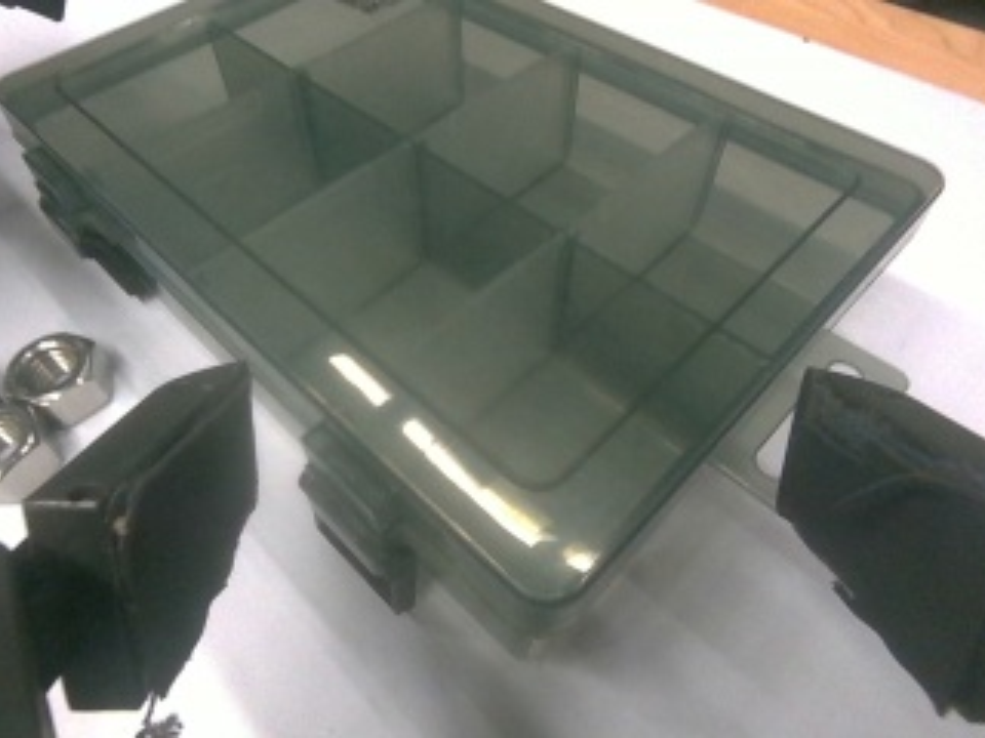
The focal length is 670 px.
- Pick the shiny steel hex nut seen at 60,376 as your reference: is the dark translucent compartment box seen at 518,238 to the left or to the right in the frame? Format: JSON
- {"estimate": "right"}
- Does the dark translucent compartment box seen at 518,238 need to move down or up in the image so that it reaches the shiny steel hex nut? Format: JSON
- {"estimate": "down"}
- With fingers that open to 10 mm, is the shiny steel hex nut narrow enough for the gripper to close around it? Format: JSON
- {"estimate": false}
